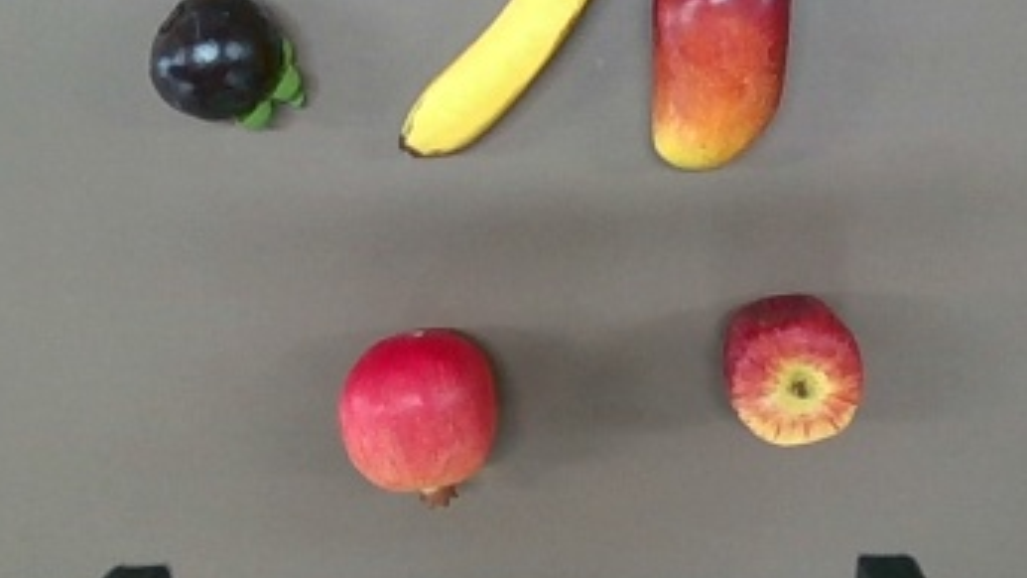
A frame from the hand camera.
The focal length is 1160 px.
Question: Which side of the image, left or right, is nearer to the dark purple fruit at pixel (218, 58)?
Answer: left

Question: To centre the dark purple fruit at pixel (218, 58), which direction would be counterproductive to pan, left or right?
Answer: right

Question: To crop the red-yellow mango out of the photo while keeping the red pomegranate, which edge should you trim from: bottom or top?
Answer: top

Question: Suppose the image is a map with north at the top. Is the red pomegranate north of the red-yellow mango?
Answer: no

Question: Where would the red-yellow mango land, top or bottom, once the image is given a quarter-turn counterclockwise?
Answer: top

